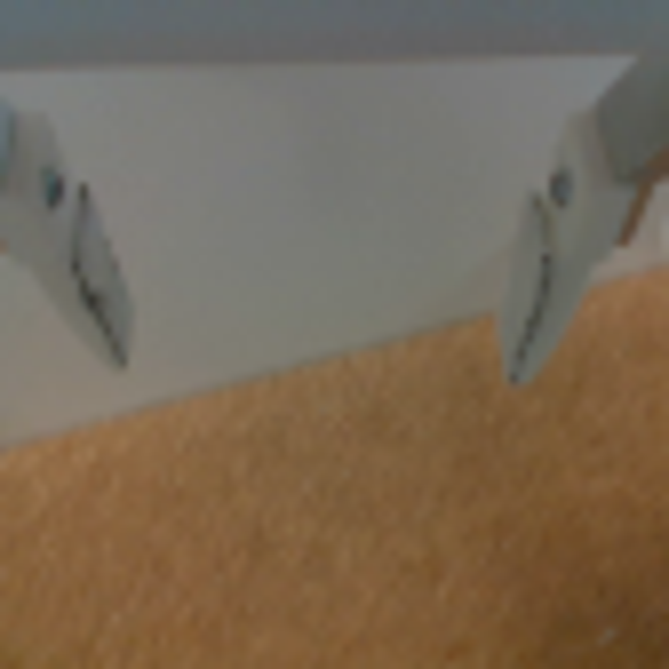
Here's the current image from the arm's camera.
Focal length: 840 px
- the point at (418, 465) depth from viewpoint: 429 mm.
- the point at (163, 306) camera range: 485 mm.
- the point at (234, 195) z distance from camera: 445 mm.
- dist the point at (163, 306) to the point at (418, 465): 174 mm.
